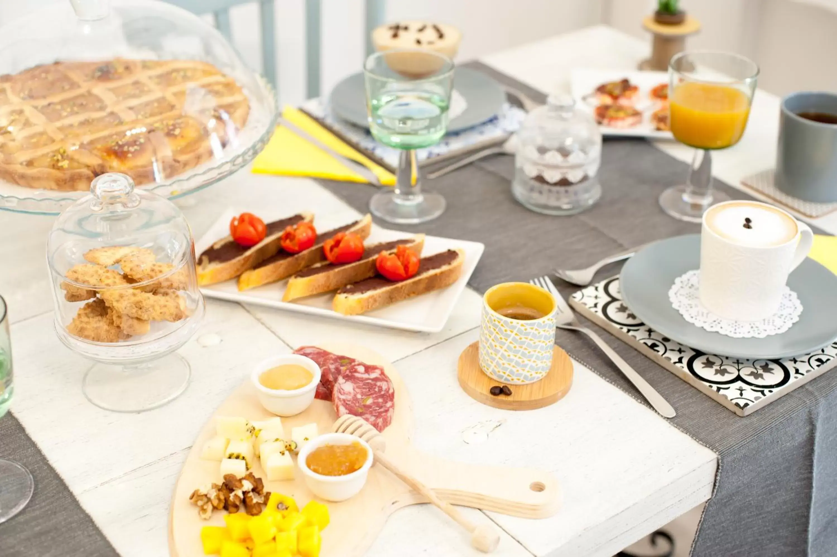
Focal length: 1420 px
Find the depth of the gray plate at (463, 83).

167 cm.

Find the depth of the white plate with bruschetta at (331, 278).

128 cm.

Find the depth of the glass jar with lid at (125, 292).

113 cm.

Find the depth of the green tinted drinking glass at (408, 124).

140 cm.

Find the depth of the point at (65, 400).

119 cm.

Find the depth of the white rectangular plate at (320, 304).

128 cm.

